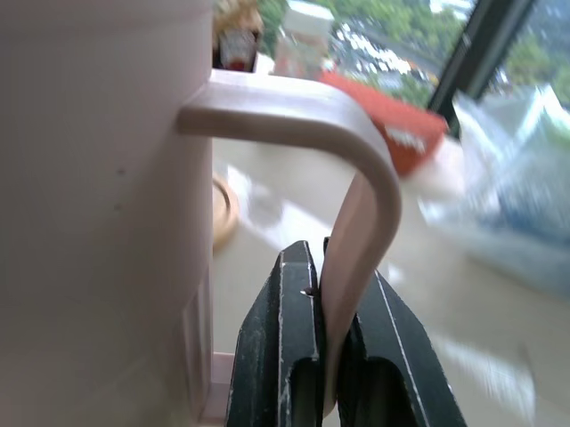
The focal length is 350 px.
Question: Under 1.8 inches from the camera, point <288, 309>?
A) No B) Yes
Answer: A

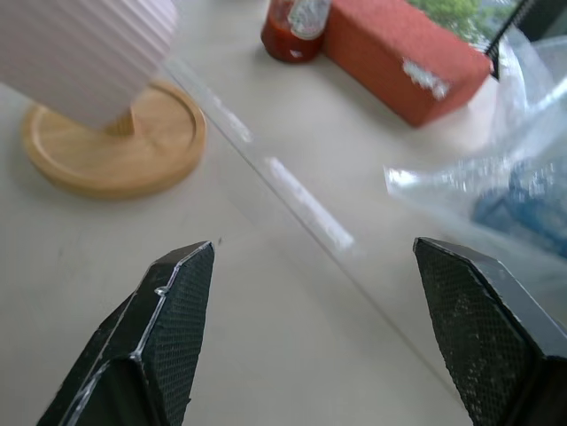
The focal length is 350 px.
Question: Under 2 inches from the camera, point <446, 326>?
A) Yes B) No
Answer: B

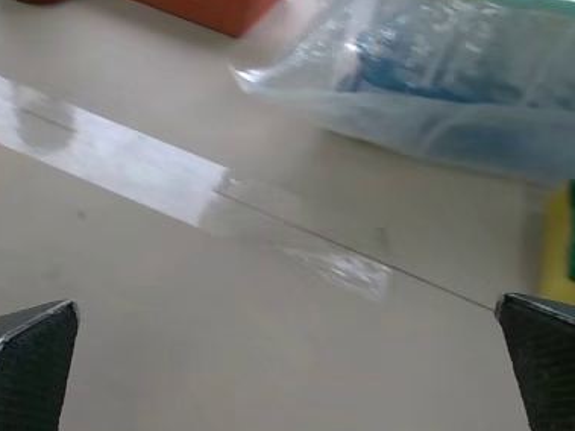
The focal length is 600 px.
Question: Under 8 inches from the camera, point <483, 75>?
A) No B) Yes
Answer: A

